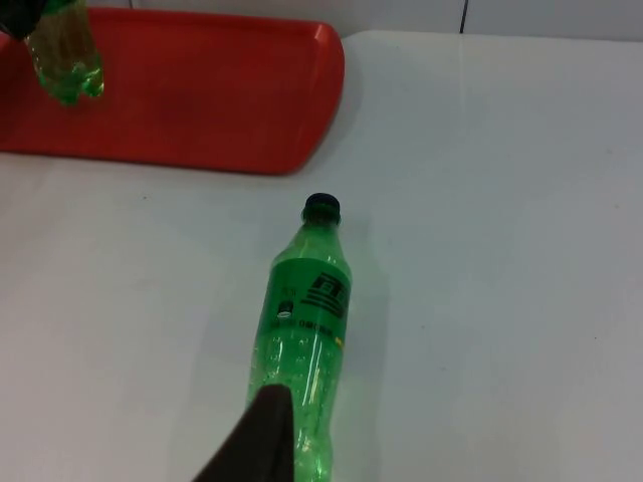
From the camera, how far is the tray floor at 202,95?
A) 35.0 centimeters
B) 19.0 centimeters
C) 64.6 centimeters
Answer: C
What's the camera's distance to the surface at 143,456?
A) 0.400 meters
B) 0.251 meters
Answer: A
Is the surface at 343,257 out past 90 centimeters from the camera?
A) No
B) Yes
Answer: A
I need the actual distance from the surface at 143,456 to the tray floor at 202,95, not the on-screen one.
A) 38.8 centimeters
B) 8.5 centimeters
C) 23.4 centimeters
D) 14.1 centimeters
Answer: A
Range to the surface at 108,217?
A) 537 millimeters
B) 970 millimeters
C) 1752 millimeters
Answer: A
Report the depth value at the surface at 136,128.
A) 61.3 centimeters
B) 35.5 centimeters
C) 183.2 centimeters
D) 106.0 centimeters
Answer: A
